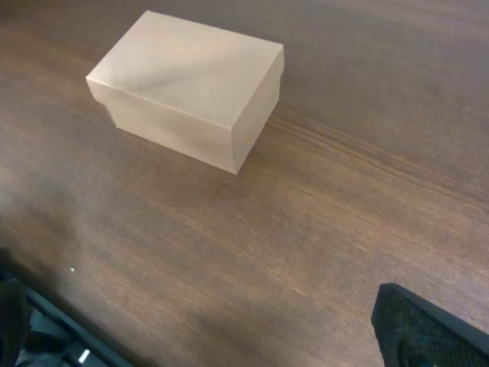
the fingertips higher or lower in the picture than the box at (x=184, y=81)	Lower.
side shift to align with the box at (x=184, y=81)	0.9 inches left.
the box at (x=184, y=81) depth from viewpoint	16.1 inches.
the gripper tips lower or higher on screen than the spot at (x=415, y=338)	Higher.
